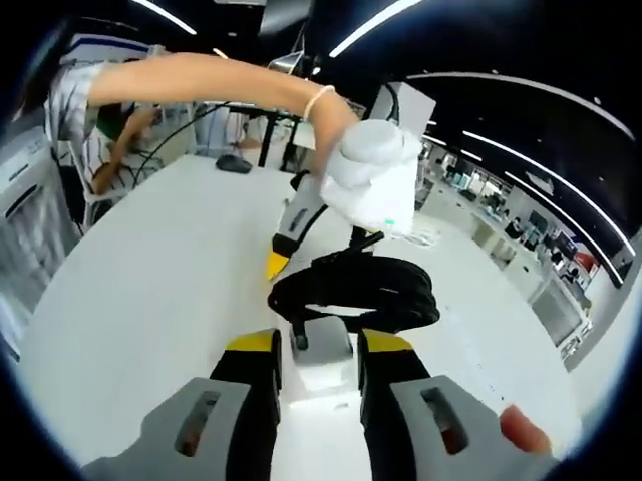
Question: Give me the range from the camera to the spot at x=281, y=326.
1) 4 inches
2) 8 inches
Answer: 2

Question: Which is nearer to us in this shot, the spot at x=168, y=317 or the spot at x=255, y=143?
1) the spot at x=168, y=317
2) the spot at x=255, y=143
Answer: 1

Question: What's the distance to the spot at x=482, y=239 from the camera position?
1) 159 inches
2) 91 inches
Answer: 2

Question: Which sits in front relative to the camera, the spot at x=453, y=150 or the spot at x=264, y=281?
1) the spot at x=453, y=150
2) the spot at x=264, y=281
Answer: 2

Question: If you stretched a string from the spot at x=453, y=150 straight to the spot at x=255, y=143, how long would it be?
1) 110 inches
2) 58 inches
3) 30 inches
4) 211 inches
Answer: 4

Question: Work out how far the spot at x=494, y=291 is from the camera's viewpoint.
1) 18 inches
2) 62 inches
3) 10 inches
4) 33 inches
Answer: 1

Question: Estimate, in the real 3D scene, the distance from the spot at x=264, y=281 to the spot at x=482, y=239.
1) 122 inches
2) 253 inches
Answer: 1

